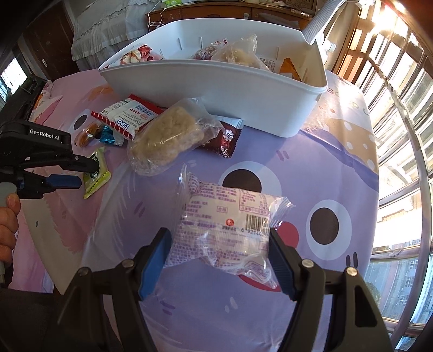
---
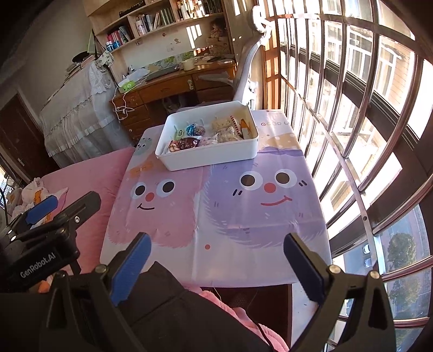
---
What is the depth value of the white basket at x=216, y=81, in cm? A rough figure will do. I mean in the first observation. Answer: 14
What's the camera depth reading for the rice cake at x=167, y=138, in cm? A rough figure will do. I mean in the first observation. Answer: 15
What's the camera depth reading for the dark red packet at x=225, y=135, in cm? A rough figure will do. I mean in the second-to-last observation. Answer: 17
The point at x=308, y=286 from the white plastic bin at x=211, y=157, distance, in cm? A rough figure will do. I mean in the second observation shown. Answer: 44
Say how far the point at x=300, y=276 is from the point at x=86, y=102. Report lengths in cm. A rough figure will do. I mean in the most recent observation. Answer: 189
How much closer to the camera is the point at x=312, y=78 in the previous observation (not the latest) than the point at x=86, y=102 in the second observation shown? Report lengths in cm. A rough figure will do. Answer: 94
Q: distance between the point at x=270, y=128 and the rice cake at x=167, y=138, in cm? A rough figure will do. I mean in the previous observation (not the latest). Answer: 11
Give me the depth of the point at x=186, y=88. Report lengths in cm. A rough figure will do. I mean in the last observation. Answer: 113
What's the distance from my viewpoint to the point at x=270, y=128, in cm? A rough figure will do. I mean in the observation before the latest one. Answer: 17
